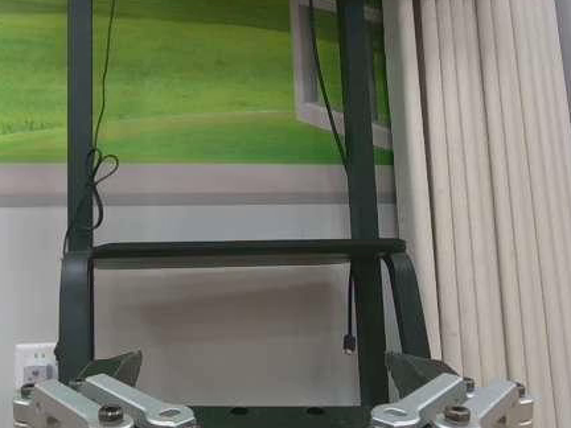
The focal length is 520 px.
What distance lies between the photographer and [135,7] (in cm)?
103.9

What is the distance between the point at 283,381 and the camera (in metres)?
1.01

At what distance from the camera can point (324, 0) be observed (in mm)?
1155

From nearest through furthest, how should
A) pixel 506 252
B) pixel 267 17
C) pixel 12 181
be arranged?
pixel 12 181 < pixel 506 252 < pixel 267 17

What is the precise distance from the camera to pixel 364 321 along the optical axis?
959 millimetres

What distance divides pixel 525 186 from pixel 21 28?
102.6 cm

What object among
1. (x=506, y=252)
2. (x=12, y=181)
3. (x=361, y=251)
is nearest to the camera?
(x=361, y=251)

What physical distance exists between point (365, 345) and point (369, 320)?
0.153ft

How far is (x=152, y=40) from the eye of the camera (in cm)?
103.9

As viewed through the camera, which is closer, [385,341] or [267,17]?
[385,341]

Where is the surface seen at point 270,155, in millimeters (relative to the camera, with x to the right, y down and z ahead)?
(-33, -120, 1071)

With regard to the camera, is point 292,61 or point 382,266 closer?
point 382,266

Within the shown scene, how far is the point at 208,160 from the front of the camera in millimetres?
1033

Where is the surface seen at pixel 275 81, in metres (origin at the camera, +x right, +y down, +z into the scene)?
(-0.022, -0.277, 1.099)

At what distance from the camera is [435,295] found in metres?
0.98

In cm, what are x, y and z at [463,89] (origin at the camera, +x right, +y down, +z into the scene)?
(34.5, -24.3, 105.6)

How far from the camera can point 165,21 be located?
3.453 feet

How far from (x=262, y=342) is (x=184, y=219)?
0.940ft

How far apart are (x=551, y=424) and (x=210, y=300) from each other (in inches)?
26.78

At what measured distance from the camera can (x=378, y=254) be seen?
2.697ft

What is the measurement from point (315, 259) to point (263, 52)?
1.611 feet

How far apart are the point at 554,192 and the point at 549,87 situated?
0.21 m

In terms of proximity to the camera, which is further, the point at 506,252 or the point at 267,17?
the point at 267,17
